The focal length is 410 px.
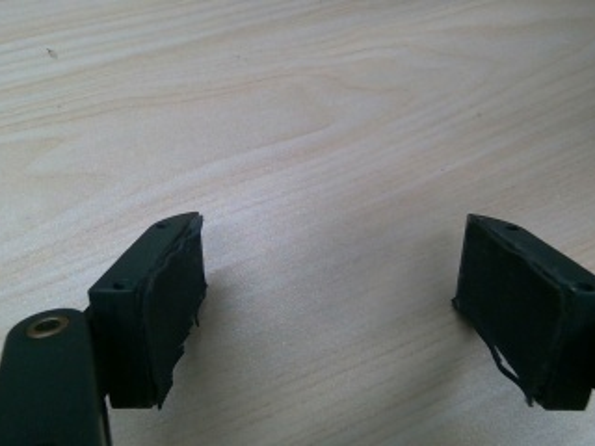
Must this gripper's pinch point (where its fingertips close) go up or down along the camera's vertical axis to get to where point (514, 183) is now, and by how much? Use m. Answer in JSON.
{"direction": "up", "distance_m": 0.020}

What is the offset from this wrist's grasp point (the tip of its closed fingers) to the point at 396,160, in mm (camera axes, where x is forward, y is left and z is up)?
(17, -22, 28)

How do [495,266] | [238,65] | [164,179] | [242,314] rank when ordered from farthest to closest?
[238,65] → [164,179] → [242,314] → [495,266]

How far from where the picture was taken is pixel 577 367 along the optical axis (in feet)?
0.218

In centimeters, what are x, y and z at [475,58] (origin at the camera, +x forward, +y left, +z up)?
(15.4, -6.8, 6.3)

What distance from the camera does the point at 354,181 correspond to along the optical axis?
0.413 feet

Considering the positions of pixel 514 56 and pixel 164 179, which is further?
pixel 514 56

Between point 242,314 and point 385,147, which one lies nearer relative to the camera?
point 242,314

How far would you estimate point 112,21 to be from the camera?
166 mm

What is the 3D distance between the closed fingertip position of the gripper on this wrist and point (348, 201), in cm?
1.7

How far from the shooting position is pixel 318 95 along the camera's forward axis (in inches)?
5.69

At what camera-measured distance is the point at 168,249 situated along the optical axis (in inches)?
2.86

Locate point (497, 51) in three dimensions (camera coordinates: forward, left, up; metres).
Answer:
(0.156, -0.078, 0.067)

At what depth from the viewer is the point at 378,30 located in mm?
162

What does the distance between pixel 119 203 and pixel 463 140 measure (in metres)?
0.112

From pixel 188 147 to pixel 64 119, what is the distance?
1.83 inches

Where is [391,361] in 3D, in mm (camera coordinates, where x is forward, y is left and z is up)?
(99, -23, -34)

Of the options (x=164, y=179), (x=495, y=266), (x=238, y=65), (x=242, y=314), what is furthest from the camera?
(x=238, y=65)

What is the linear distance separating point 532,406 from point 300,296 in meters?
0.061

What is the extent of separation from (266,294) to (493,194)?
0.076 m

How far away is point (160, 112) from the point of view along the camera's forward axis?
14.0 cm

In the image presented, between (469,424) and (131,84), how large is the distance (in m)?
0.150

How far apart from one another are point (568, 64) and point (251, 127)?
0.124 metres

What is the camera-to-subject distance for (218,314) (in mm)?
105

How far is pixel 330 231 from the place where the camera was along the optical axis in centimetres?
11.7

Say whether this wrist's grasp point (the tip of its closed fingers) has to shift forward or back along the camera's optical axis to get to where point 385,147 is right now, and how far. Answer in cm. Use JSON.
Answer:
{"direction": "forward", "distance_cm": 1.9}

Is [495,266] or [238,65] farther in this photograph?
[238,65]
